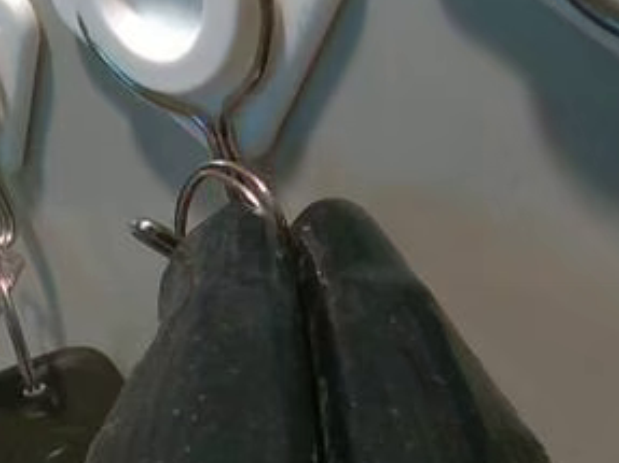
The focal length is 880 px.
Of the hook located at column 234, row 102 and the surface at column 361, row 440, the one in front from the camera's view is the surface at column 361, row 440.
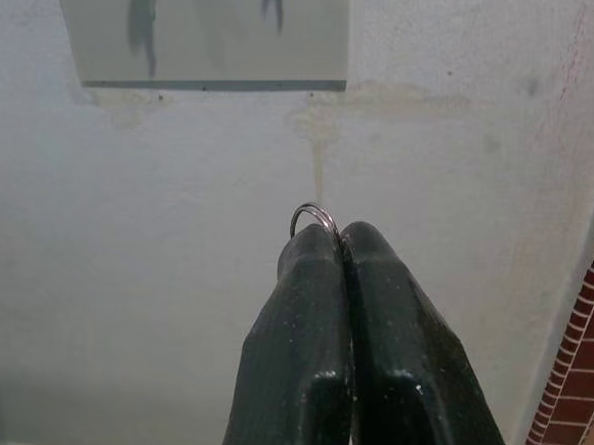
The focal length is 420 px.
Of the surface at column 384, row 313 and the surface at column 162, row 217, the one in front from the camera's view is the surface at column 384, row 313.
